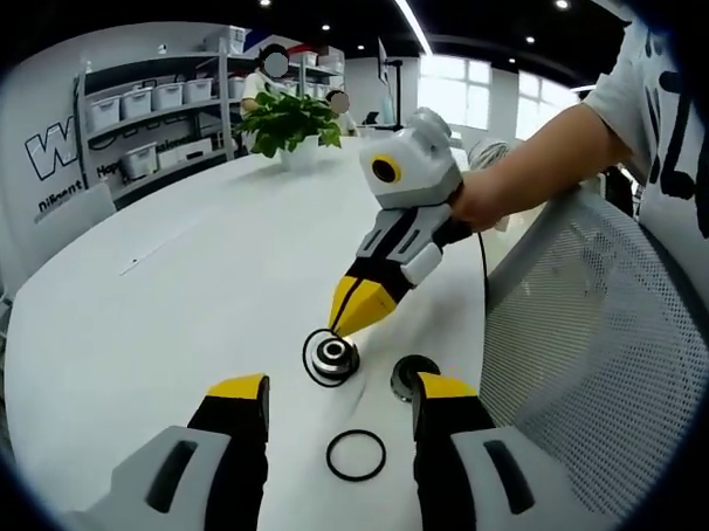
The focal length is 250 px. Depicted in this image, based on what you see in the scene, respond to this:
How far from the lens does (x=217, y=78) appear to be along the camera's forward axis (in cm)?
175.1

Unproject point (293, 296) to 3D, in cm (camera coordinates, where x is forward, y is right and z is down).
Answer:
(29.9, -7.6, 3.8)

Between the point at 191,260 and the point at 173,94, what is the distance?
2.19 metres

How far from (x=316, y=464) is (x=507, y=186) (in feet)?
1.02

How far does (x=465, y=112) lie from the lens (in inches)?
165.02

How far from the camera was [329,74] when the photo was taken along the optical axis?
352.4 cm

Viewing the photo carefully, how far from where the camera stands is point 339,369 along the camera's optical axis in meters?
0.20

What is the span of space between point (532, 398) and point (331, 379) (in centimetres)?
19.4

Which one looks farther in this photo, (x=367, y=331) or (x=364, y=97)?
(x=364, y=97)

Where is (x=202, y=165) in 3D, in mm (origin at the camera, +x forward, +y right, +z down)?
(2236, -1692, -1117)

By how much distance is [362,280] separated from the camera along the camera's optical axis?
0.20m

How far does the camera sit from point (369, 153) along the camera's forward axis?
0.20 m

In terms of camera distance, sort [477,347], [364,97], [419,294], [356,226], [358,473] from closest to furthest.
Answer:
[358,473] → [477,347] → [419,294] → [356,226] → [364,97]

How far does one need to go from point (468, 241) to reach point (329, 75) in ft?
15.68

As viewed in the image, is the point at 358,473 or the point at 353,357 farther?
the point at 353,357

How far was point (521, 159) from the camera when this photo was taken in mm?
218

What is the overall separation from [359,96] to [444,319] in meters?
5.62

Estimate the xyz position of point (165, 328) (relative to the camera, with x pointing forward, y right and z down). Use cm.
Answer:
(23.9, -23.8, 8.0)

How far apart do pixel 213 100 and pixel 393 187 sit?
2567 mm

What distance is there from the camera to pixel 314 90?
129.87 inches

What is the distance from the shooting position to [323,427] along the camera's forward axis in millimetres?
169

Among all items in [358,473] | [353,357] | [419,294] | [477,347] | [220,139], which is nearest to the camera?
[358,473]

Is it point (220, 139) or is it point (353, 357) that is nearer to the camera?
point (353, 357)
